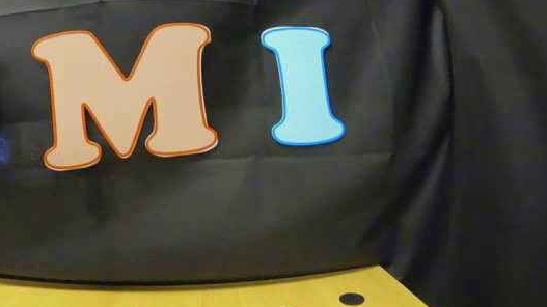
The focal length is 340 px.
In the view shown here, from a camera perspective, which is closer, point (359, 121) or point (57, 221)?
point (57, 221)

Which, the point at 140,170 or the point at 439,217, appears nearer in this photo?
the point at 140,170

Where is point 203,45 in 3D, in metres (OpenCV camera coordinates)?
(-0.137, -0.264, 0.670)

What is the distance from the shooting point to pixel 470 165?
0.811 m

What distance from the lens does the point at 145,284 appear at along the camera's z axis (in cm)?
68.0

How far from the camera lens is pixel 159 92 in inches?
25.32

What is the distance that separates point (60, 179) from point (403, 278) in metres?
0.917

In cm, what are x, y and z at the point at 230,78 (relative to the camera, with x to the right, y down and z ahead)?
(-8.5, -18.2, 69.5)

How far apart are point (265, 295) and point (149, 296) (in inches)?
9.99

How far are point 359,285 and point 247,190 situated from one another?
357 mm

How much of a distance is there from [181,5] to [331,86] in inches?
15.51

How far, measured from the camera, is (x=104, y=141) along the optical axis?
619 mm

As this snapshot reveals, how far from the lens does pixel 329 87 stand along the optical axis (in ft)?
2.481

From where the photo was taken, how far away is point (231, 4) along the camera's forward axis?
69.2cm

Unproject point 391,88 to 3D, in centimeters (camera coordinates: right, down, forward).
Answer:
(30.2, -18.4, 79.2)

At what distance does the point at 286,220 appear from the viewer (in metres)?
0.719

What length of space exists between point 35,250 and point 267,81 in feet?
2.281

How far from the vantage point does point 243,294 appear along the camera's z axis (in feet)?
2.177

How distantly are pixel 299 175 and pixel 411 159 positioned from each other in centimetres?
31.2

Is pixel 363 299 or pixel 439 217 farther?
pixel 439 217

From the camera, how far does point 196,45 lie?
0.664 m
